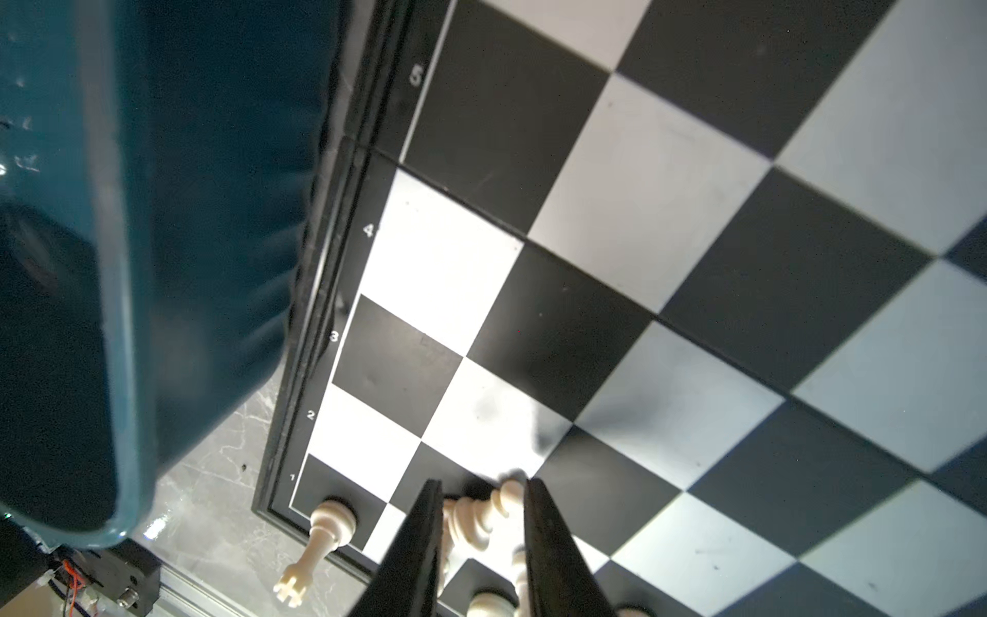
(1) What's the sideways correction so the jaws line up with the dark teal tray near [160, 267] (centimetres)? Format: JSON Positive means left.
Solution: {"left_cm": 5.8}
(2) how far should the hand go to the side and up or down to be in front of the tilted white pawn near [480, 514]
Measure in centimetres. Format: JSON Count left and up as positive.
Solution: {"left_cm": -0.1, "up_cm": -2.3}
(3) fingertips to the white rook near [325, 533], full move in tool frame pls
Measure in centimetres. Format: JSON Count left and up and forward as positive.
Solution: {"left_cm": 5.8, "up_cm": -4.5, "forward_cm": 1.8}
